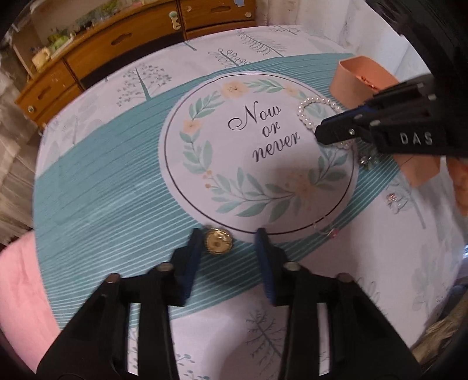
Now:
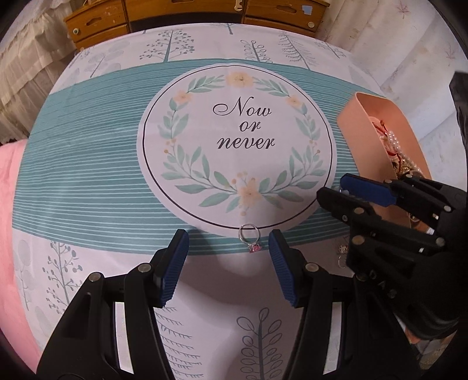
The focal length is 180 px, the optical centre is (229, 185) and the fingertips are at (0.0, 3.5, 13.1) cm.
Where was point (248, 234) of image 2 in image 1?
[320, 225]
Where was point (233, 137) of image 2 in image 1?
[263, 145]
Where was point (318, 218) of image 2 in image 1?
[362, 183]
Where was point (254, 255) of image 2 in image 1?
[337, 239]
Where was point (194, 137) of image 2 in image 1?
[227, 161]
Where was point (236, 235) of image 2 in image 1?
[313, 231]
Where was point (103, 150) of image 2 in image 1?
[134, 214]
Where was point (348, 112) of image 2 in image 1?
[339, 82]
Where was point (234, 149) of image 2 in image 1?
[270, 156]
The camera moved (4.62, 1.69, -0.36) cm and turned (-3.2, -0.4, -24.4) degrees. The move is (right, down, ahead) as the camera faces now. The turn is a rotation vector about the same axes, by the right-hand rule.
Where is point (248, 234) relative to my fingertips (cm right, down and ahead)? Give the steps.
Match in image 1: (320, 225)
Lens distortion: too large to triangulate
Depth by eye ≈ 14.8 cm
Right of the camera ≈ 1.6 cm
Down from the camera ≈ 4.2 cm
From the fingertips = (right, down, depth) − fingertips = (1.6, 4.2, 14.8) − (0.0, 3.5, 13.1) = (1.6, 0.7, 1.7) cm
Between the fingers? maybe
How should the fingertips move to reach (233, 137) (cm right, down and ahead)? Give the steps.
Match in image 1: (263, 145)
Lens distortion: small
Without the rotation = (263, 145) rotated by (3.2, 0.4, 24.4) degrees = (280, 153)
Shift in x = 280 − 233 = 47 px
Pixels from centre = 280 − 229 = 51 px
Depth = (focal length × move right − pixels from centre × move ahead) / shift = (180 × 4.62 − 51 × (-0.36)) / 47 = (831.6 − (-18.36)) / 47 = 849.96 / 47 = 18.1 cm
Right of the camera = (x − centre x) × depth / focal length = (233 − 229) × 18.1 / 180 = 0.4 cm
Down from the camera = (y − centre y) × depth / focal length = (137 − 185) × 18.1 / 180 = -4.8 cm
From the fingertips = (right, down, depth) − fingertips = (0.4, -4.8, 18.1) − (0.0, 3.5, 13.1) = (0.4, -8.3, 5.0) cm
Between the fingers? no
